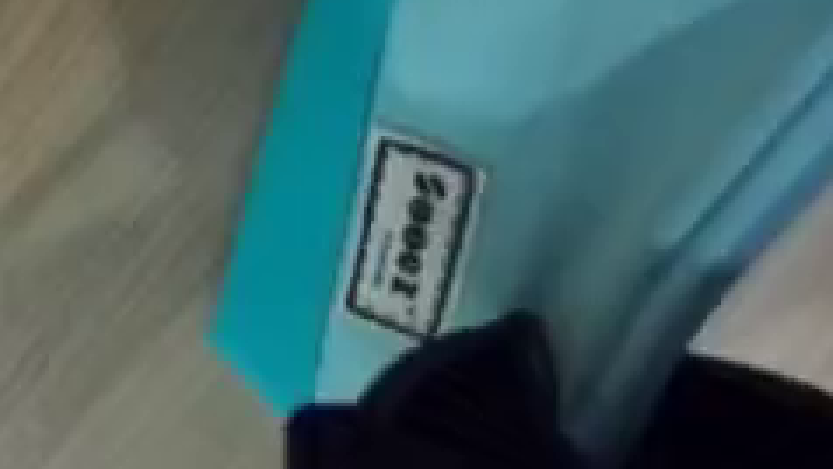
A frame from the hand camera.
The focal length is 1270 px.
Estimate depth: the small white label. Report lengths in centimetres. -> About 20.4 cm
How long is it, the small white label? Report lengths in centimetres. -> About 2.9 cm
